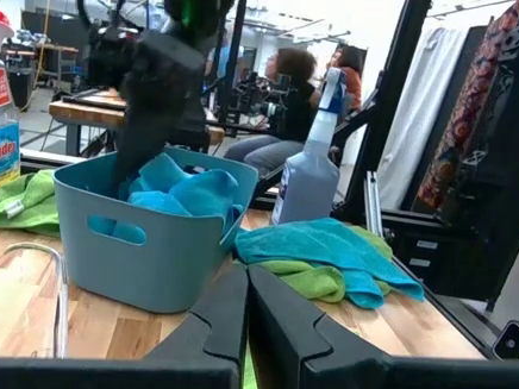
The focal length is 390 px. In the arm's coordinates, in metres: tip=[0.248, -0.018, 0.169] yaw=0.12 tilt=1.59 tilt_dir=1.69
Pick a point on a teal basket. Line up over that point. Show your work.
Teal basket: pixel (143, 243)
Spot straight below the gripper: below the picture
Offset right in the picture ≈ -0.065 m
Offset up in the picture ≈ 0.248 m
Picture right, in the arm's axes = (cos(yaw), sin(yaw)) = (cos(0.12), sin(0.12)) = (0.993, 0.120)
Picture up, in the arm's axes = (-sin(yaw), cos(yaw)) = (-0.120, 0.993)
Move = offset right * picture right + offset up * picture up = -0.065 * (0.993, 0.120) + 0.248 * (-0.120, 0.993) = (-0.094, 0.238) m
New position = tip + move = (0.248, -0.018) + (-0.094, 0.238) = (0.154, 0.220) m
Length of the move = sqrt((-0.094)^2 + 0.238^2) = 0.256 m
Lined up to begin with (within 0.02 m)? 0.256 >= 0.02, so no
